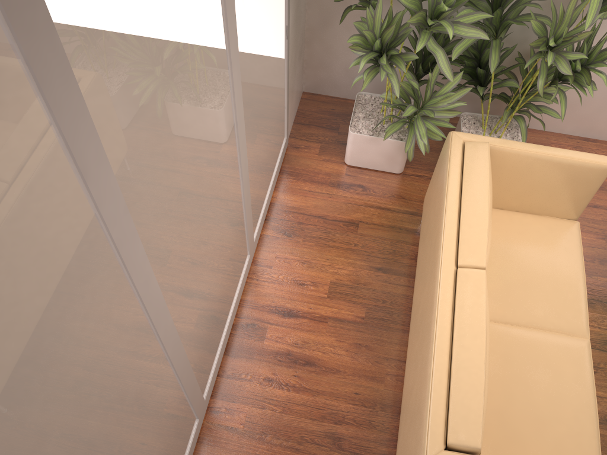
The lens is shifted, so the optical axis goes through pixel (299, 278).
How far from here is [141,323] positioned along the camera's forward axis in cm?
162

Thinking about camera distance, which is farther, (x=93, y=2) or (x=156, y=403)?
(x=156, y=403)

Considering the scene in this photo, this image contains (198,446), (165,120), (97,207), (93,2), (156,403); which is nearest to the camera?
(93,2)

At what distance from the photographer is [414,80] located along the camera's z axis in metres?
3.01

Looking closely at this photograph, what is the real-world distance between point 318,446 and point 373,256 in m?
1.25

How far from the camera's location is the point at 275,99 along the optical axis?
306 cm

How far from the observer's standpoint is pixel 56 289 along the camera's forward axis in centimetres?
110

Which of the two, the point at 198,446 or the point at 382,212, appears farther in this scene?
the point at 382,212

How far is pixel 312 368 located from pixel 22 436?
196 centimetres

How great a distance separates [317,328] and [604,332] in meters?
1.70

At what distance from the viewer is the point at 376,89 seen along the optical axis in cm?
397

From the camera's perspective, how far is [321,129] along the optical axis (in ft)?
12.8

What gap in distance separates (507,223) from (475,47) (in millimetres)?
1173

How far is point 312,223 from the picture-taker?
3.45 metres

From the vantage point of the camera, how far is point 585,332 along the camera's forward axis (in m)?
2.64

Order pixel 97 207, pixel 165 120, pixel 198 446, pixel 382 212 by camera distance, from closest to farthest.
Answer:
pixel 97 207 < pixel 165 120 < pixel 198 446 < pixel 382 212

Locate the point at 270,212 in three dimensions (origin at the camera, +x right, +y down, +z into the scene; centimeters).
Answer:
(-20, -44, 349)

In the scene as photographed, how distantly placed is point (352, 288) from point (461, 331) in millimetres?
1110

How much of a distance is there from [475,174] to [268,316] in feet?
4.54

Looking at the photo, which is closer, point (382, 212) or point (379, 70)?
point (379, 70)

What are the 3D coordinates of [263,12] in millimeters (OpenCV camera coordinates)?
(-164, -1211, 2385)

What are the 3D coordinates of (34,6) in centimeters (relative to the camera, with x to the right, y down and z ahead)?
(-43, -44, 86)

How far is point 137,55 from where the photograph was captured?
1260 millimetres
